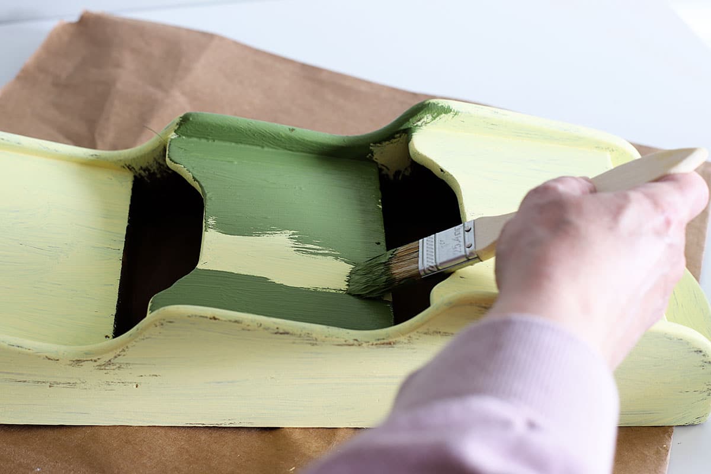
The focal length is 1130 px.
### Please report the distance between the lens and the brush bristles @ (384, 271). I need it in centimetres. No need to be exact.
Approx. 65 centimetres

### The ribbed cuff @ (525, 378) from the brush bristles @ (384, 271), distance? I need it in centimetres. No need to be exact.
Approx. 23 centimetres

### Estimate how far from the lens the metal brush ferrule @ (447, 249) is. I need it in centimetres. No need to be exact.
Approx. 62 centimetres

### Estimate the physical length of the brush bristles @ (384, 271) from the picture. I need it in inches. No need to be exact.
Approx. 2 inches

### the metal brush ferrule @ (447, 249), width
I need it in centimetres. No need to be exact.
Approx. 2 centimetres

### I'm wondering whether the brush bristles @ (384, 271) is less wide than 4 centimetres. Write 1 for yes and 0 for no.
1

